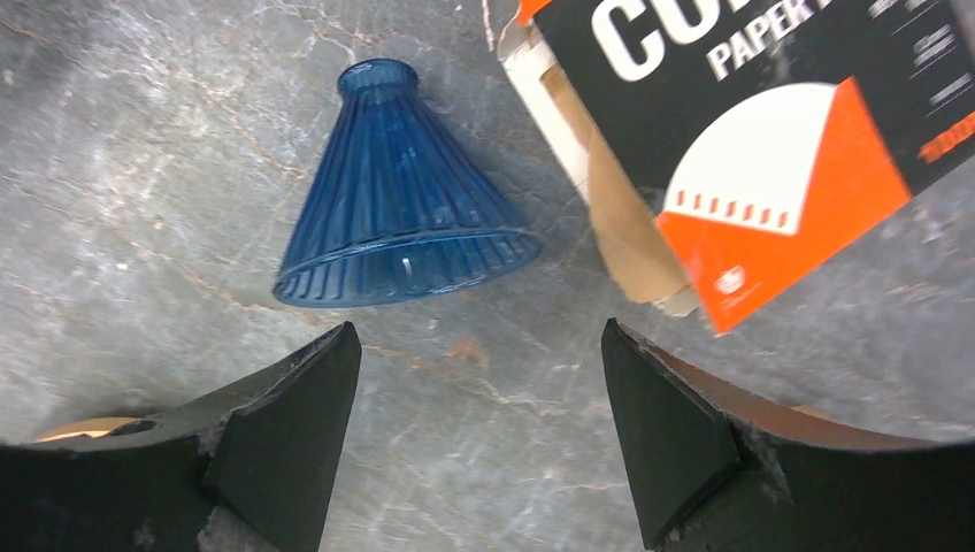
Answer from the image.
Q1. Is the gap between the fingertips and the blue ribbed dripper located at x=411, y=232 smaller than 1cm?
A1. No

